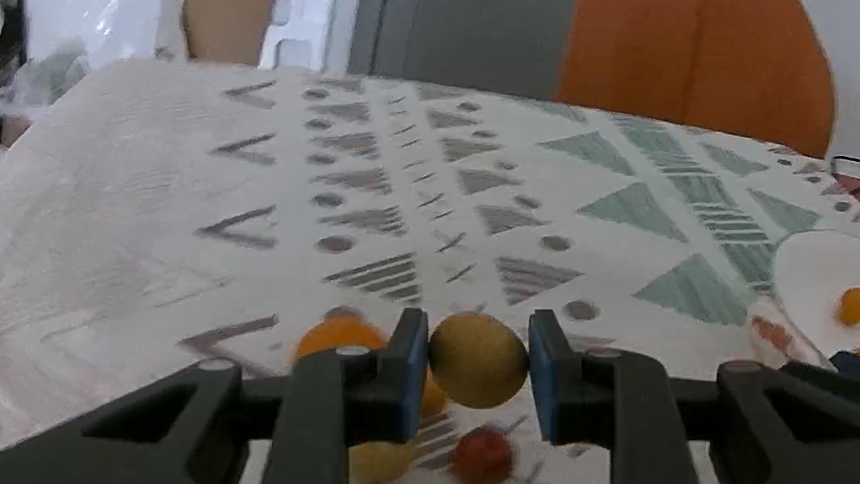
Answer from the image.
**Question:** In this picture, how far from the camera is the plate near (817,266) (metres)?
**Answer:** The depth is 0.378m.

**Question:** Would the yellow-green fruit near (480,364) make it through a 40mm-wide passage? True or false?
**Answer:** True

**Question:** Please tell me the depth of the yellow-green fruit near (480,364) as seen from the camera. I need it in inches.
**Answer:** About 5.1in from the camera.

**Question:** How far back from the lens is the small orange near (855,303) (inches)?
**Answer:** Around 14.1in.

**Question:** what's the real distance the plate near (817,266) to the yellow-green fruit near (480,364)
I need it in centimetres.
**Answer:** That's roughly 33.6cm.

